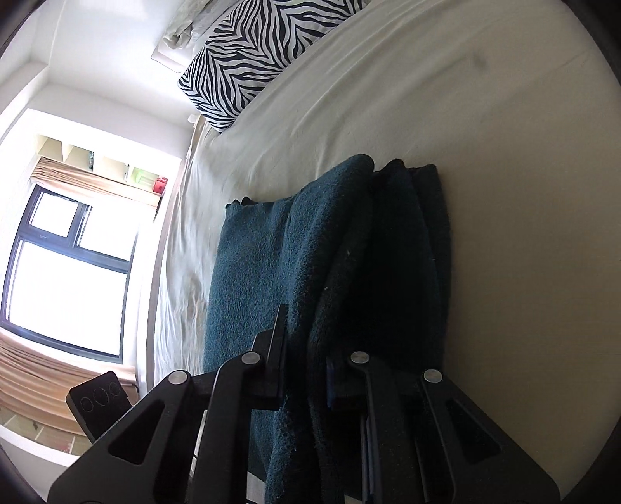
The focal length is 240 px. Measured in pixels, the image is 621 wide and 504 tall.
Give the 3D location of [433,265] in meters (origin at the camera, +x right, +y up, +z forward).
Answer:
(0.075, -0.009, 0.125)

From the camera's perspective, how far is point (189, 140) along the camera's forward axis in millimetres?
1841

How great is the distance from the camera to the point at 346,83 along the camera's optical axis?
237 mm

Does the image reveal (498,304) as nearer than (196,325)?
Yes

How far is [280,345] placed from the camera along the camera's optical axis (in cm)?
8.8

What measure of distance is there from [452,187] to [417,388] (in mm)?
121

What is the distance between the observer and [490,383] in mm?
82

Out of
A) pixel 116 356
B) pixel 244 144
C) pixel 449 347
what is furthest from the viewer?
pixel 116 356

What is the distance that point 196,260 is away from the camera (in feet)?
1.52

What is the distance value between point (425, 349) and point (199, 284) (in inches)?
15.90

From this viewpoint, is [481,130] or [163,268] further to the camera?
[163,268]

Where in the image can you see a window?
(70,279)

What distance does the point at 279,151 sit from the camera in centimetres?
31.3

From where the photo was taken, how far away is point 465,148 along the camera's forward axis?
123mm

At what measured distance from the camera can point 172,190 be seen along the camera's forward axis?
5.235 feet

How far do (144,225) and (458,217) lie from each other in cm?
275.1

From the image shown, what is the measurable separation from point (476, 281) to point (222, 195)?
425 millimetres

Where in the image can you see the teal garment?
[264,264]

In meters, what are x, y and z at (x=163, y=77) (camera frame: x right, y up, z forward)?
(-1.120, 1.363, 1.288)
